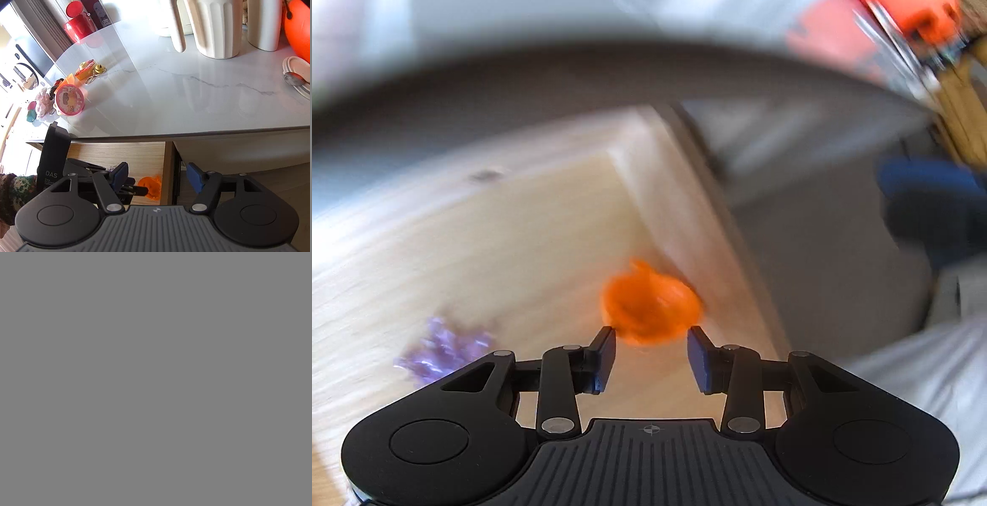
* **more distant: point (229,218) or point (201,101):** point (201,101)
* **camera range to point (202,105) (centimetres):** 14.1
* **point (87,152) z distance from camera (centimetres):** 37.0
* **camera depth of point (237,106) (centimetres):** 13.1
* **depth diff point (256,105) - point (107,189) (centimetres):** 5.4
